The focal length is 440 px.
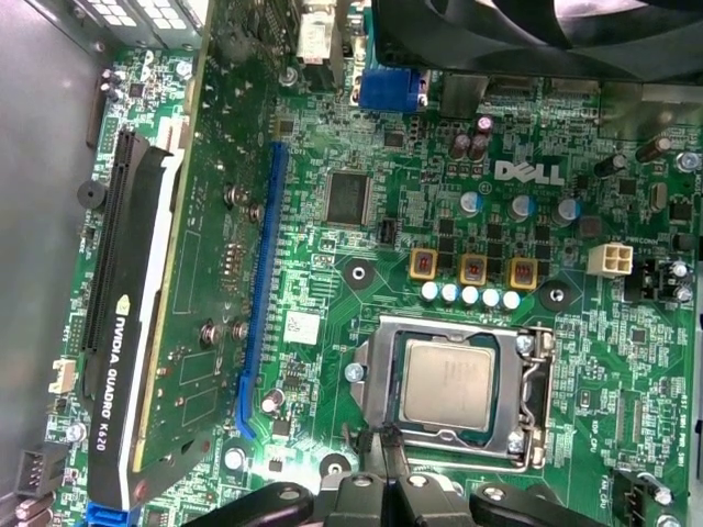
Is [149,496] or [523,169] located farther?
[523,169]

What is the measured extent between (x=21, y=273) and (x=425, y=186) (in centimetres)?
15.8

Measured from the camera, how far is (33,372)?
0.173 m

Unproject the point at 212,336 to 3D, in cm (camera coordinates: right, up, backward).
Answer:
(-4.0, -1.9, -12.4)

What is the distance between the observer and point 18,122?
0.157m

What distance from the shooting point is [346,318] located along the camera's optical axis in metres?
0.169

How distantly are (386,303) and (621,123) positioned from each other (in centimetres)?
11.3

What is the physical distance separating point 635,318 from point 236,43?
0.542ft

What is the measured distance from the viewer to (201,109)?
0.352 ft

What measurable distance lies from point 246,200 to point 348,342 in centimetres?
6.6

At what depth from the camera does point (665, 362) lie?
0.515 feet

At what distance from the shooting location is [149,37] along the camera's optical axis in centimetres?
18.3

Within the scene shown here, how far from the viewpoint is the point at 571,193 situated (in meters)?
0.166

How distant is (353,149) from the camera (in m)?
0.176

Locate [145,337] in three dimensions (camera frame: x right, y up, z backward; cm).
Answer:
(-4.9, -1.6, -10.2)

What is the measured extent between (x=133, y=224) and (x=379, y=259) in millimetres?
91

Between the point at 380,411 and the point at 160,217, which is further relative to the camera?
the point at 380,411

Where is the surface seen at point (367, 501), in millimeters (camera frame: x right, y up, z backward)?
(4, -56, -103)

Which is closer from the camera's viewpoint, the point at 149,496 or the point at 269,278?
the point at 149,496

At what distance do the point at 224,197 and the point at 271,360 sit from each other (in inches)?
2.85

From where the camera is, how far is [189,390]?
11.8cm
